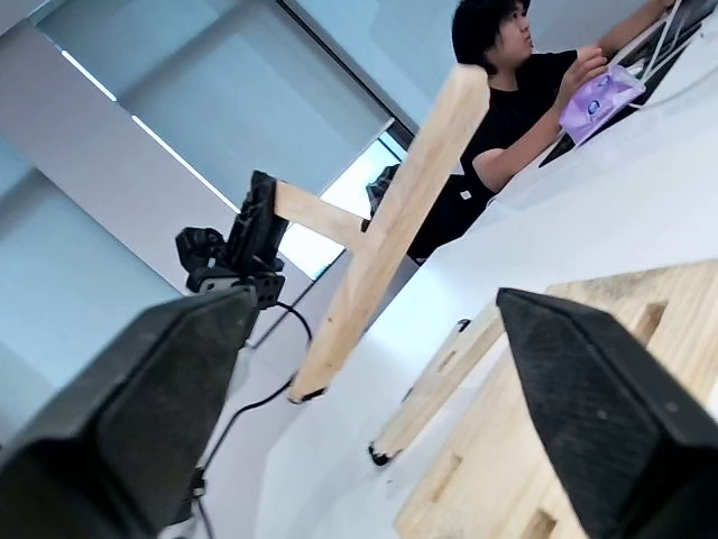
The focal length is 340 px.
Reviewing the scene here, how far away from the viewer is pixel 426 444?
0.331 meters

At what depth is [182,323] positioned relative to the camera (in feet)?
0.215

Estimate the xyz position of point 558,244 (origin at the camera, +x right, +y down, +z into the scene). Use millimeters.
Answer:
(237, -51, 416)

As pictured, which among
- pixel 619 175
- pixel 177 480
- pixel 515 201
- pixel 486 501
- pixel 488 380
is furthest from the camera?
pixel 515 201

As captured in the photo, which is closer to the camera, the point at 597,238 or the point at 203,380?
the point at 203,380

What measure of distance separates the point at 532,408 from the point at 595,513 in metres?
0.024

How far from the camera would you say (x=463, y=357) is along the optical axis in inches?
13.86

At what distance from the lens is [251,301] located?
0.094 m

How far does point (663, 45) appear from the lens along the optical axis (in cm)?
65.2

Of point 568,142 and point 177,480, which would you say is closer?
point 177,480

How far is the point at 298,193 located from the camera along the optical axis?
0.850 ft

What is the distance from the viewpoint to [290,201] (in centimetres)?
26.2

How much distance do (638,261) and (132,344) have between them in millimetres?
351

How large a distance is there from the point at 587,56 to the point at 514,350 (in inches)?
33.48

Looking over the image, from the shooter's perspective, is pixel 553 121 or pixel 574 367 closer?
pixel 574 367

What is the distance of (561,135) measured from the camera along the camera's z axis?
31.72 inches

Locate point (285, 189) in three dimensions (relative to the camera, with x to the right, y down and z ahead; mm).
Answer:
(-60, -75, 263)

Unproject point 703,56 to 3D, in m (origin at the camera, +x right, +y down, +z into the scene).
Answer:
(0.496, -0.334, 0.475)

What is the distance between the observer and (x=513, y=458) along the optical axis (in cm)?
20.4

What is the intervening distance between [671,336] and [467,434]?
0.140 meters

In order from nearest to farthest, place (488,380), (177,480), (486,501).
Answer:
1. (177,480)
2. (486,501)
3. (488,380)

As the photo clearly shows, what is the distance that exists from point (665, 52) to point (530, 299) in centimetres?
87.5

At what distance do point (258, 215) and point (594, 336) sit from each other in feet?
0.805
